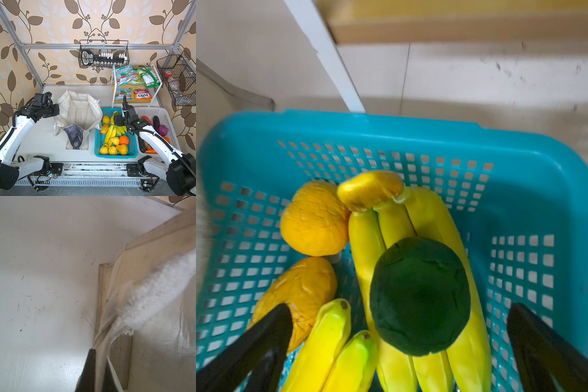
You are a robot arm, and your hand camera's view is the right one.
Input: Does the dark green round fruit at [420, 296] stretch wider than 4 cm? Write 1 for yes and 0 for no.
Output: 1
